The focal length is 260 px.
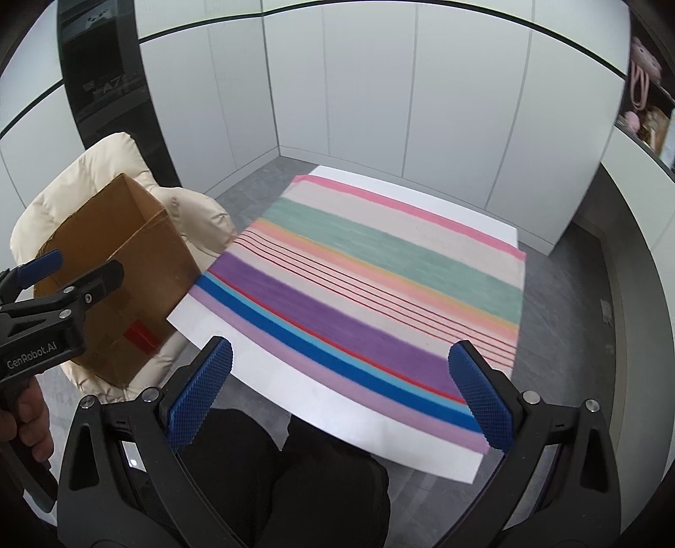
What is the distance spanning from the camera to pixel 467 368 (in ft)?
0.286

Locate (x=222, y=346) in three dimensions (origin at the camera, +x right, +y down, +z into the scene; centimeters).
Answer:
(-5.0, 3.4, 9.9)

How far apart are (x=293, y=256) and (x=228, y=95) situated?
1.224 metres

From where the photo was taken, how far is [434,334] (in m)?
0.366

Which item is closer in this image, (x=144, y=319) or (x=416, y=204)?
(x=144, y=319)

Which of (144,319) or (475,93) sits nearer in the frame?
(144,319)

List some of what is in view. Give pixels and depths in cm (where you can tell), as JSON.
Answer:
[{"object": "box", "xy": [139, 291], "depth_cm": 32.0}, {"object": "cloth", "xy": [371, 287], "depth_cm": 42.4}, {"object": "chair", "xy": [85, 177]}]

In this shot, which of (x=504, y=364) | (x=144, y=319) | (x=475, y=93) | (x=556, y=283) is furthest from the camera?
(x=556, y=283)

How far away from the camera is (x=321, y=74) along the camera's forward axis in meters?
1.091

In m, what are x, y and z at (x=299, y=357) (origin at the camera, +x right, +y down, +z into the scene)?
(-0.055, 0.129, 0.349)

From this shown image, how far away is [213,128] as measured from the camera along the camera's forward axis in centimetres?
114.4

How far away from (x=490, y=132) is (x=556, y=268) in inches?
30.51

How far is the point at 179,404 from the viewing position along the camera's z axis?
0.062 metres

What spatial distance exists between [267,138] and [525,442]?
70.83 inches

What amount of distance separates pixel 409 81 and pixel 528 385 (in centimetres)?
132.4

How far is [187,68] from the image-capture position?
2.654 ft

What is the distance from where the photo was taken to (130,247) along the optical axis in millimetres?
279

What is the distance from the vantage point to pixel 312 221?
530mm
